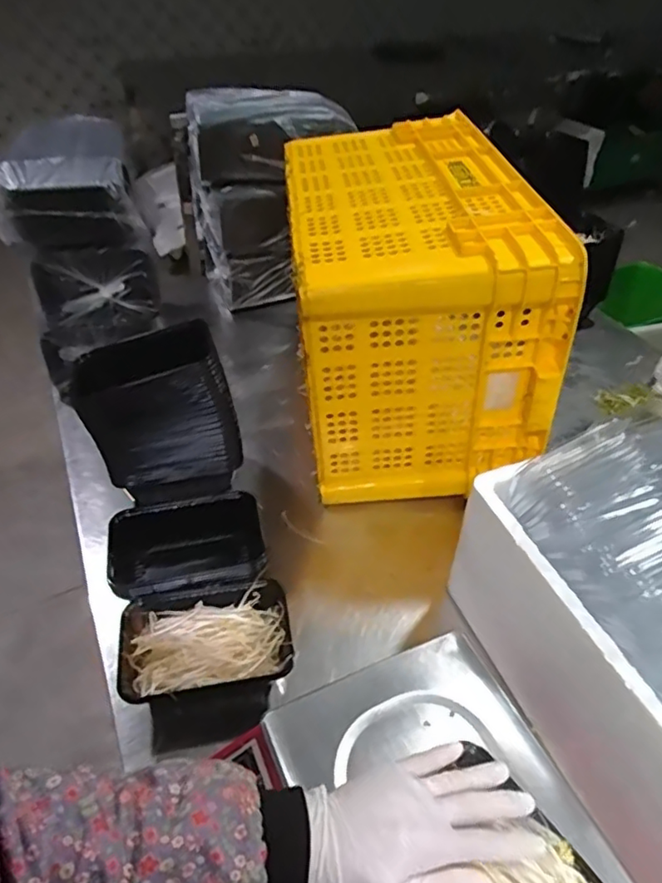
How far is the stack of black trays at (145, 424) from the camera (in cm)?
82.1
